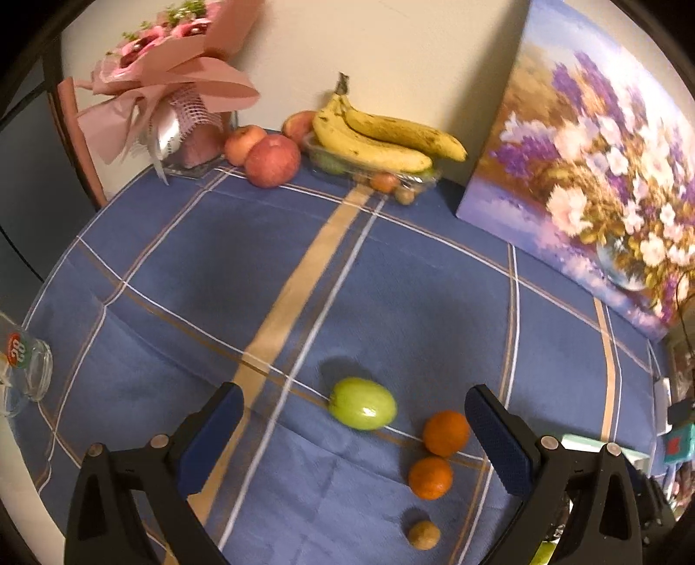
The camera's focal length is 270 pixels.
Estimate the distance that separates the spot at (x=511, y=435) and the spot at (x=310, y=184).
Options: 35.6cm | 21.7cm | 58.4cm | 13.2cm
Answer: 35.6cm
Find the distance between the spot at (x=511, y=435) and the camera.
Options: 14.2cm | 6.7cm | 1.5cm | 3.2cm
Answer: 6.7cm
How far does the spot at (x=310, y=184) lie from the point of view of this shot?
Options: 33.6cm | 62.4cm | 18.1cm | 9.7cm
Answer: 33.6cm
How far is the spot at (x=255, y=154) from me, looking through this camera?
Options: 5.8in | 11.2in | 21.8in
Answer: 11.2in
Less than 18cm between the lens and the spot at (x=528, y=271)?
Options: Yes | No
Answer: No
